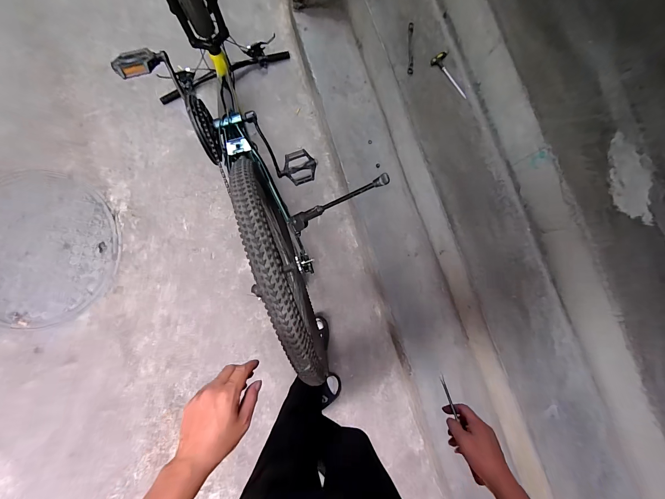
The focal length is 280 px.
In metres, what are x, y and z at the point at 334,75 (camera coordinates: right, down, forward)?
(0.011, -0.811, 1.304)

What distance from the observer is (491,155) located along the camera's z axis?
112.6 centimetres

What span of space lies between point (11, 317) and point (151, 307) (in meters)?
0.550

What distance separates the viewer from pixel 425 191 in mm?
1149

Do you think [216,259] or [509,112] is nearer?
[509,112]

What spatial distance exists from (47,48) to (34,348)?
1.353 meters

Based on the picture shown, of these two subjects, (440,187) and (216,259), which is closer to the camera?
(440,187)

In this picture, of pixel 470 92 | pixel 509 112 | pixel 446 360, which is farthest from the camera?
pixel 446 360

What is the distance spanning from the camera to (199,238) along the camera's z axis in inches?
50.67

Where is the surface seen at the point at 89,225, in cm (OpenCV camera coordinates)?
(-109.9, -11.0, 126.3)

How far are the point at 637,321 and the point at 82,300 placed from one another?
2.091m

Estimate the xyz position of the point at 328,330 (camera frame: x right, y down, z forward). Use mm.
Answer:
(-19, 369, 1270)

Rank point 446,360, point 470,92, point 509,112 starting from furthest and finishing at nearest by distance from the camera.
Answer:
point 446,360, point 470,92, point 509,112

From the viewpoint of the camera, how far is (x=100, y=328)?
1209mm

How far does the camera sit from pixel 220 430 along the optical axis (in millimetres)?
369

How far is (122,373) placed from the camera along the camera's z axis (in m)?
1.188

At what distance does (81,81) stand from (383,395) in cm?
204.6

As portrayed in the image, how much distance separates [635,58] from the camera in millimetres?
964

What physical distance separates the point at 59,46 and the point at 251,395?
1.854 meters

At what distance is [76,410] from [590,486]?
202.8cm

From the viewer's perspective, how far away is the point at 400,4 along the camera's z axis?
1.142m

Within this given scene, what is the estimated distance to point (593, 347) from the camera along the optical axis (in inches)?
40.09
